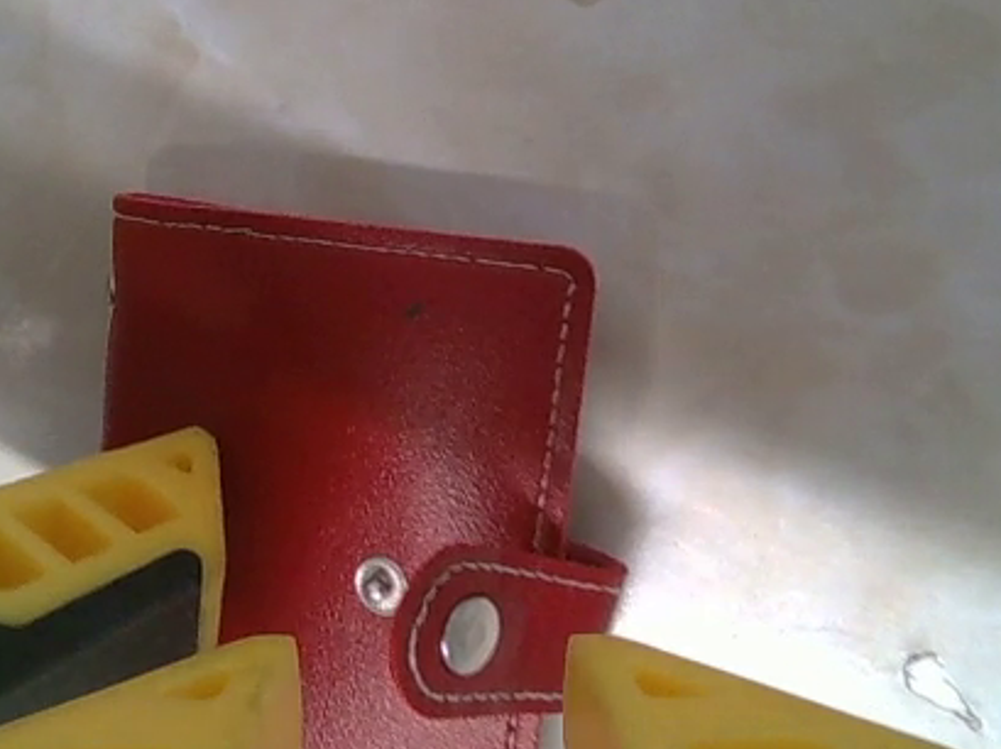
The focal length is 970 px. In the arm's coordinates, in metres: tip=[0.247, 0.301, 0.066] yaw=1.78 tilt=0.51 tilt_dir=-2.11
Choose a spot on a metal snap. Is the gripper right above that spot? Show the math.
Metal snap: at (471, 632)
Spot straight below the gripper: (545, 544)
Gap right in the image ≈ -0.008 m
Gap up in the image ≈ -0.010 m
Image right, in the arm's axes = (cos(yaw), sin(yaw)) = (cos(1.78), sin(1.78)) = (-0.208, 0.978)
Image up, in the arm's axes = (-sin(yaw), cos(yaw)) = (-0.978, -0.208)
Move = gap right * image right + gap up * image up = -0.008 * (-0.208, 0.978) + (-0.010) * (-0.978, -0.208) = (0.011, -0.006) m
New position = tip + move = (0.247, 0.301) + (0.011, -0.006) = (0.258, 0.295) m
Distance to move = sqrt(0.011^2 + (-0.006)^2) = 0.013 m
Lined up (within 0.02 m)? 0.013 < 0.02, so yes
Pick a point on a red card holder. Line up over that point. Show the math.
Red card holder: at (385, 380)
Spot straight below the gripper: (545, 544)
Gap right in the image ≈ -0.023 m
Gap up in the image ≈ 0.021 m
Image right, in the arm's axes = (cos(yaw), sin(yaw)) = (cos(1.78), sin(1.78)) = (-0.208, 0.978)
Image up, in the arm's axes = (-sin(yaw), cos(yaw)) = (-0.978, -0.208)
Move = gap right * image right + gap up * image up = -0.023 * (-0.208, 0.978) + 0.021 * (-0.978, -0.208) = (-0.016, -0.027) m
New position = tip + move = (0.247, 0.301) + (-0.016, -0.027) = (0.231, 0.274) m
Distance to move = sqrt((-0.016)^2 + (-0.027)^2) = 0.031 m
Already lined up (within 0.02 m)? 0.031 >= 0.02, so no
